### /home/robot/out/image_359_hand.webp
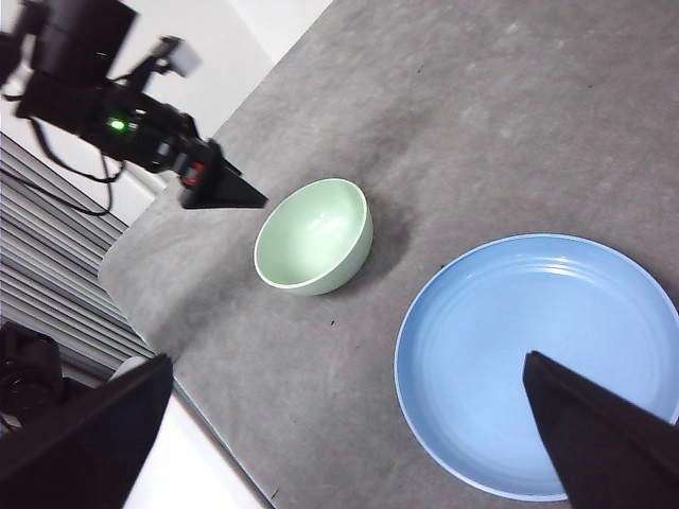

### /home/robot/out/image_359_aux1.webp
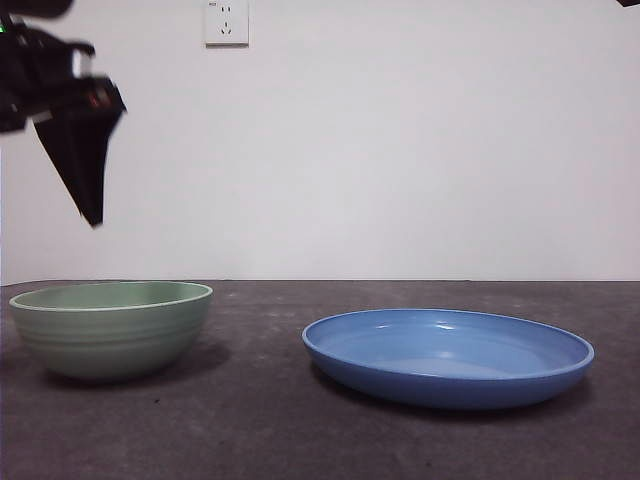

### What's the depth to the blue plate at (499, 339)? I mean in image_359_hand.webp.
37.3 centimetres

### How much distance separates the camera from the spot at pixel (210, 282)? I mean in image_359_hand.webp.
60.5 centimetres

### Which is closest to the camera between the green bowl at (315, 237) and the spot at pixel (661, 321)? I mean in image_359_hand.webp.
The spot at pixel (661, 321)

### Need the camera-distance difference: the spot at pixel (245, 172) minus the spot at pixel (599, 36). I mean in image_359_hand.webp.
20.5 centimetres

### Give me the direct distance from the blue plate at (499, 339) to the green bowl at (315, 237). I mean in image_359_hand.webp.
25.1 centimetres

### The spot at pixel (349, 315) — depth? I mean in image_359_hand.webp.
46.6 centimetres

